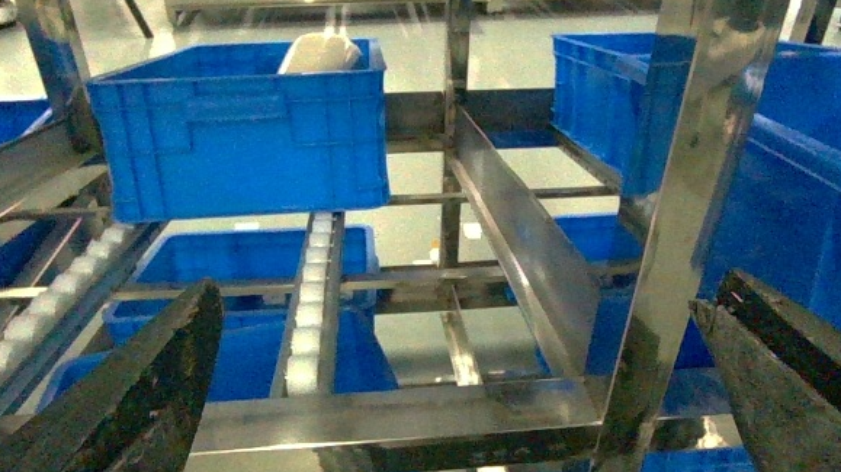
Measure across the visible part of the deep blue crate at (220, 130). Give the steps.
Actual size ≈ 30.0 cm
Edges: (104, 138), (383, 121)
Size in the image = √((383 − 104)² + (138 − 121)²) = 280 px
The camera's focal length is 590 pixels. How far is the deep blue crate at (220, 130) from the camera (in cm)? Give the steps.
Distance = focal length × actual size / size in the image = 590 × 30.0 / 280 = 63.2 cm
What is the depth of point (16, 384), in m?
0.44
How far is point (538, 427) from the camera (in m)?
0.38
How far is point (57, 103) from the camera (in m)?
0.99
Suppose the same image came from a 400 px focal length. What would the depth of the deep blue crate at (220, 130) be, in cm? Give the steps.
Distance = focal length × actual size / size in the image = 400 × 30.0 / 280 = 42.9 cm
